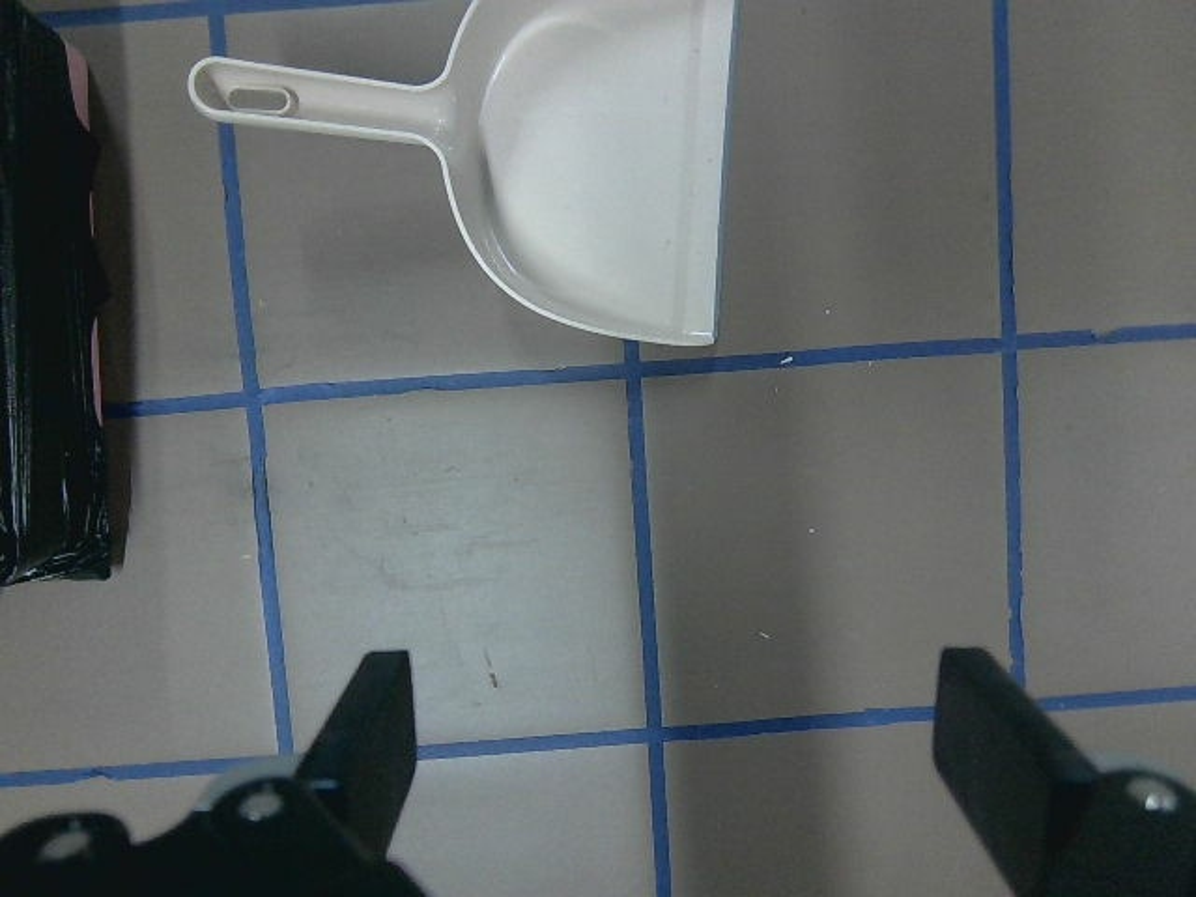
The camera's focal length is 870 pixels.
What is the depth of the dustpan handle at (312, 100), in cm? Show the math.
Real size: about 13.1 cm
Endpoints: (190, 86), (451, 117)
Size in pixels = sqrt((451 - 190)^2 + (117 - 86)^2) = 263 px
Depth = focal length * real size / size in pixels = 870 * 13.1 / 263 = 43.3 cm
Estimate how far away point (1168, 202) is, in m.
0.549
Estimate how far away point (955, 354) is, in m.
0.554
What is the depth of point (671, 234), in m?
0.541
